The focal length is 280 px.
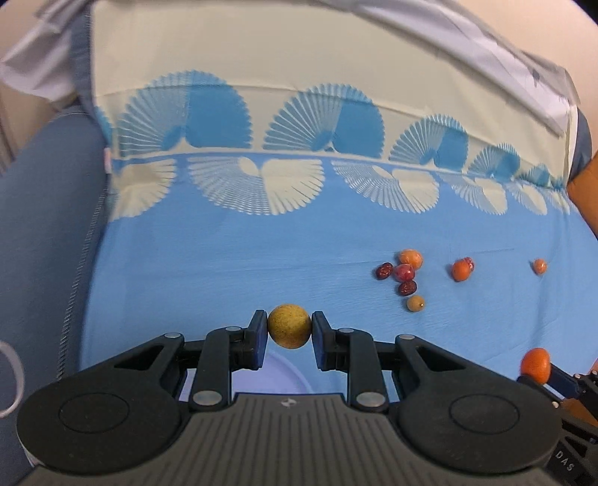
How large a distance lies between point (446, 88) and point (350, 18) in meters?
0.295

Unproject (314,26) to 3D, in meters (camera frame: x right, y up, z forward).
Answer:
(0.043, 0.414, 0.390)

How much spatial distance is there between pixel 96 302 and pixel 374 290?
1.352 ft

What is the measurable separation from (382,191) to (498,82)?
49.4cm

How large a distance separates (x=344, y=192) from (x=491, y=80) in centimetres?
54.7

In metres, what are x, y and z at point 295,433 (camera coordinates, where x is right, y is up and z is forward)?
(0.001, -0.038, 0.049)

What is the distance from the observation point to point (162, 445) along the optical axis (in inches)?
1.62

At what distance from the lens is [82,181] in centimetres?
34.1

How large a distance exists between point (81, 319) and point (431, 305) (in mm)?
525

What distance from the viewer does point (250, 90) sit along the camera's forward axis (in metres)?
0.454

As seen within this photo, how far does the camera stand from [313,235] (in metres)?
0.464

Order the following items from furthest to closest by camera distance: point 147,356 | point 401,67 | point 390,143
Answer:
point 390,143, point 401,67, point 147,356

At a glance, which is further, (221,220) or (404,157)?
(404,157)

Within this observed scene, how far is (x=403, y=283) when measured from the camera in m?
0.411

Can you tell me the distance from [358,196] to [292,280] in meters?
0.244

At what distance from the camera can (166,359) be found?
7.6 cm

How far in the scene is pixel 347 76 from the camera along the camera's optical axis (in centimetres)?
47.1

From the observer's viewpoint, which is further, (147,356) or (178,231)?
(178,231)

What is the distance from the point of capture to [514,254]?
0.507 m

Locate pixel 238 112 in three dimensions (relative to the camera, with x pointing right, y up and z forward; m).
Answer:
(-0.100, 0.261, 0.476)

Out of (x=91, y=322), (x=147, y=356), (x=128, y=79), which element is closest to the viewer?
(x=147, y=356)

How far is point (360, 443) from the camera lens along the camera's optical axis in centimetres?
4.5

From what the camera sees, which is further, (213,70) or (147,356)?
(213,70)
